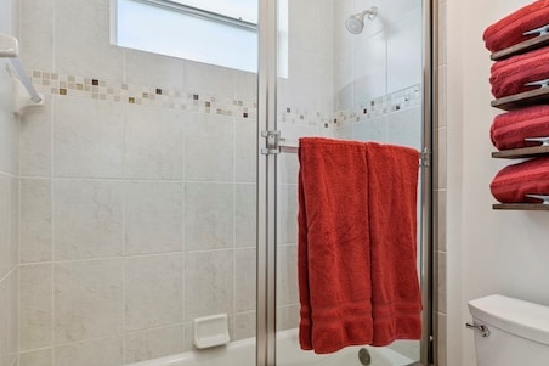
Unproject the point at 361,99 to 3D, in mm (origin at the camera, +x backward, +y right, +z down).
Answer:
(-1508, 350, -336)

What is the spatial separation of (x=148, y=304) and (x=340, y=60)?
128 centimetres

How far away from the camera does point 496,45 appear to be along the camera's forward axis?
46.5 inches

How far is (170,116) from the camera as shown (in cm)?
165

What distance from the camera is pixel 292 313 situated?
3.85 ft

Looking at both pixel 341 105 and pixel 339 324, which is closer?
pixel 339 324

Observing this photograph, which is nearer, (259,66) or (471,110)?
(259,66)

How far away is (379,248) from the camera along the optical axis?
1217mm

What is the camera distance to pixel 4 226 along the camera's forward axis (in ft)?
3.80

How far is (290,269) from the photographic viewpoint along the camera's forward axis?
1.17m

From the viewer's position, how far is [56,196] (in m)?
1.45

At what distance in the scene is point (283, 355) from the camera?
3.89 ft

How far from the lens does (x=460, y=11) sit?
4.75 feet

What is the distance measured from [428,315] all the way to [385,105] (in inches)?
33.5

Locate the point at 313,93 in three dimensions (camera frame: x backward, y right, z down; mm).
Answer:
(-1501, 159, -356)

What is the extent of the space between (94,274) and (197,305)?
1.46ft

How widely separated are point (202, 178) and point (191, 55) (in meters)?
0.54

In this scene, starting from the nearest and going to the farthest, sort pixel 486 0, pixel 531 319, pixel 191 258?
pixel 531 319 < pixel 486 0 < pixel 191 258

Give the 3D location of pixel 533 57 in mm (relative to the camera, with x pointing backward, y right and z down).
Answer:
(-1062, 750, -362)

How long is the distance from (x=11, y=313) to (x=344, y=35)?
1.54 m

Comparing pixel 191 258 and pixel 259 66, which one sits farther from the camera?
pixel 191 258

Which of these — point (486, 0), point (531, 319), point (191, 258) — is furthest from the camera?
point (191, 258)

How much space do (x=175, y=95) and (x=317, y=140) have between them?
79 cm
